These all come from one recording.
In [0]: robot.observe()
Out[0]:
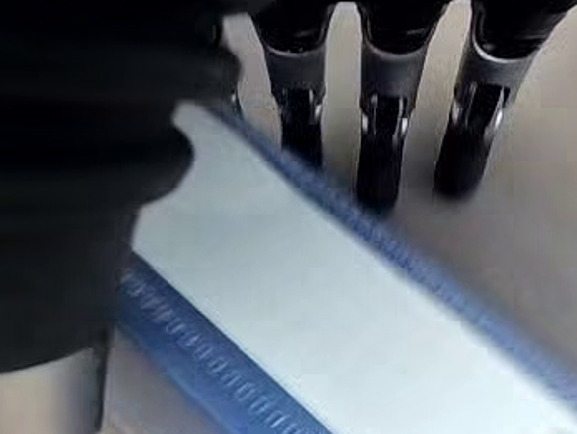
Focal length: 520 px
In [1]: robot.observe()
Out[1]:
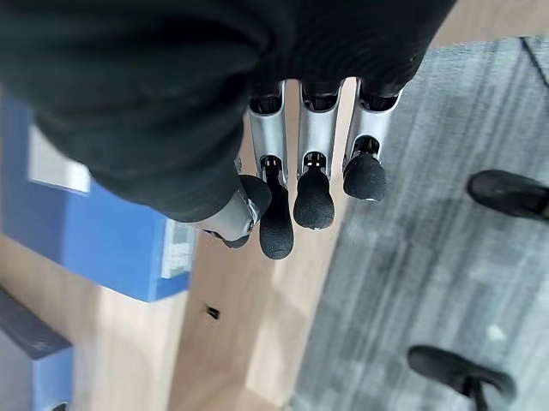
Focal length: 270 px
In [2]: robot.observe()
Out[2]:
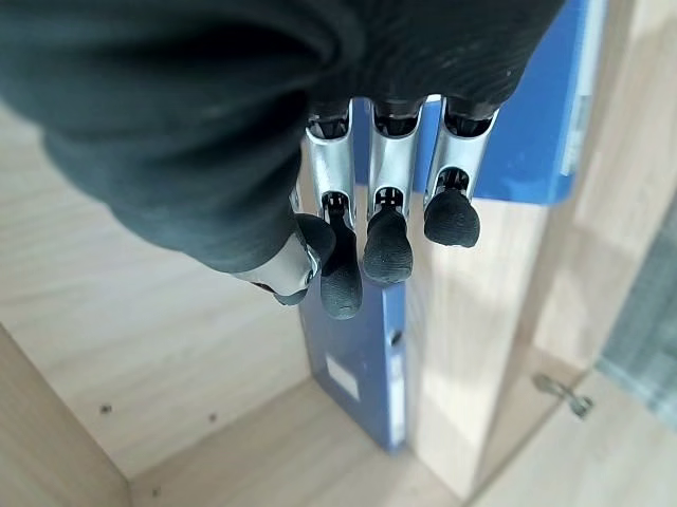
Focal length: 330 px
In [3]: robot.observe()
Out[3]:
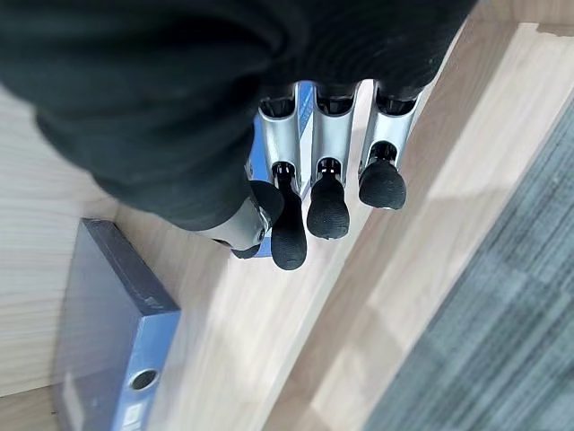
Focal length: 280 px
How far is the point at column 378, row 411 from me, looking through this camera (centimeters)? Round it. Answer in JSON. {"result_cm": 60}
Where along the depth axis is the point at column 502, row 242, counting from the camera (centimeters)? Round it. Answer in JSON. {"result_cm": 48}
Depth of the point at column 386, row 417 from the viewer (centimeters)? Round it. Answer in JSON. {"result_cm": 59}
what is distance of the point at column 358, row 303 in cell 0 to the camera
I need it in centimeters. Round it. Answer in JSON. {"result_cm": 10}
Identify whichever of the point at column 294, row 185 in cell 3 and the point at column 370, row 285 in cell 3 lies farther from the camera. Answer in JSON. {"result": "point at column 370, row 285 in cell 3"}
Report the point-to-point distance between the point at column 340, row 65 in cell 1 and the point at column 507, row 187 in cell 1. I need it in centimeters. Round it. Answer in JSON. {"result_cm": 58}
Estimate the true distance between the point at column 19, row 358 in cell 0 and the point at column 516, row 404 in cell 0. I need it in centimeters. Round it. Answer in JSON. {"result_cm": 8}
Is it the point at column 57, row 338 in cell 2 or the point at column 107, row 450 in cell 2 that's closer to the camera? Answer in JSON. {"result": "point at column 57, row 338 in cell 2"}
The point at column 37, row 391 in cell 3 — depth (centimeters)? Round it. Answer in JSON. {"result_cm": 44}
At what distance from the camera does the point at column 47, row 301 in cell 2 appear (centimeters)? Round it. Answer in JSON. {"result_cm": 37}
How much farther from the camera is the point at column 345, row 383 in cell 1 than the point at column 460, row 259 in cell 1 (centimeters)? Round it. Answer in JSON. {"result_cm": 12}
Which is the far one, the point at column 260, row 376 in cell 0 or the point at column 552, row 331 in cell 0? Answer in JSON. {"result": "point at column 552, row 331 in cell 0"}
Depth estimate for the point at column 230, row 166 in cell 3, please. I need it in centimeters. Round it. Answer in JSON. {"result_cm": 7}
